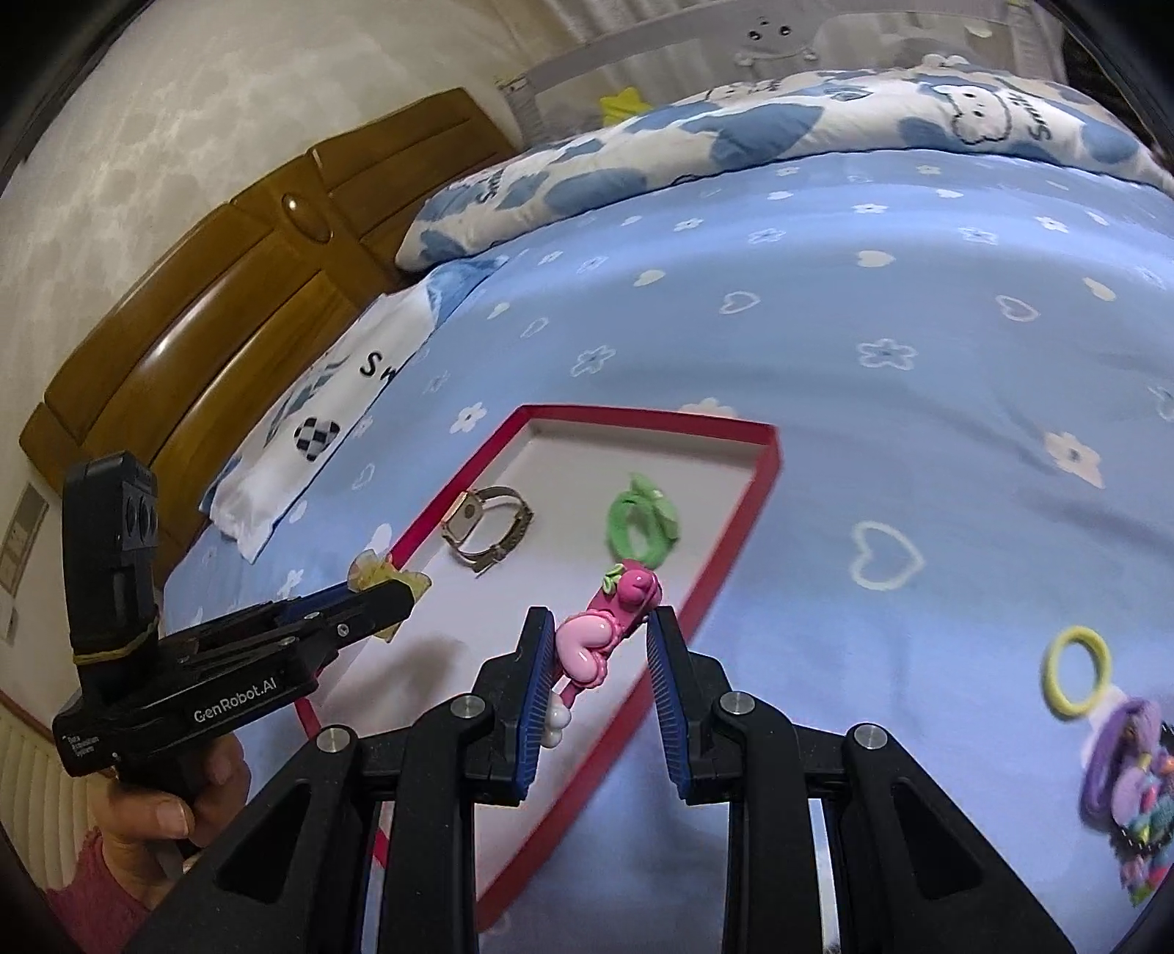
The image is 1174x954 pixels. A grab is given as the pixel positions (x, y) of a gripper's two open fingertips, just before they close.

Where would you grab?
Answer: [[451, 567], [531, 484]]

